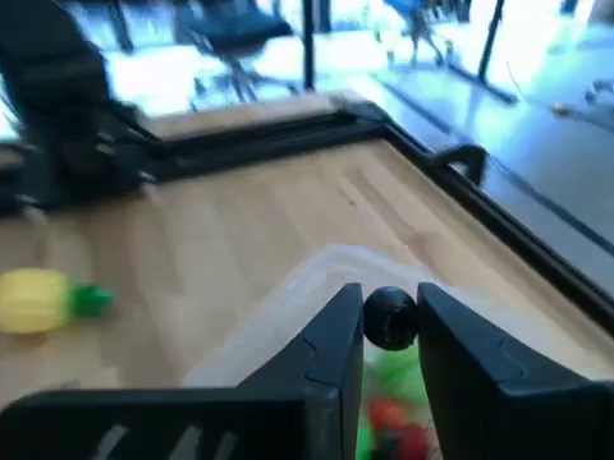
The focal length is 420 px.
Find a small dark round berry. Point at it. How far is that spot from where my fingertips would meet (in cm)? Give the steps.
Where the fingertips would meet: at (393, 301), depth ≈ 10.9 cm
Small dark round berry: at (388, 318), depth ≈ 9.8 cm
Forward = object depth − fingertip depth = 9.8 − 10.9 = -1.1 cm
Right of the fingertips ≈ -0.2 cm
Down from the fingertips ≈ 0.2 cm
Total distance = √(forward² + right² + down²) = √((-1.1)² + (-0.2)² + 0.2²) = 1.1 cm
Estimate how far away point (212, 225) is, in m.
0.425
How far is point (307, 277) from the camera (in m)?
0.380
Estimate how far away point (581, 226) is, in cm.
191.9
